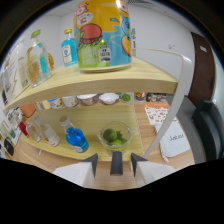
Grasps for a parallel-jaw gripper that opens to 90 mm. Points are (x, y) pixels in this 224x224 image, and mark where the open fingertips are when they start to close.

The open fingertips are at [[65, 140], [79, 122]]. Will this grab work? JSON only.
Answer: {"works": true}

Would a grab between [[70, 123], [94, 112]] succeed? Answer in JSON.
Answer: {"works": false, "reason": "finger_hits_object"}

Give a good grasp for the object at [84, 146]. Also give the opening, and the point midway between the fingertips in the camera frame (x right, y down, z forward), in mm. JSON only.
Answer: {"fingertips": [[57, 140], [83, 121]], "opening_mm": 64, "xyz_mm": [-77, 34, 149]}

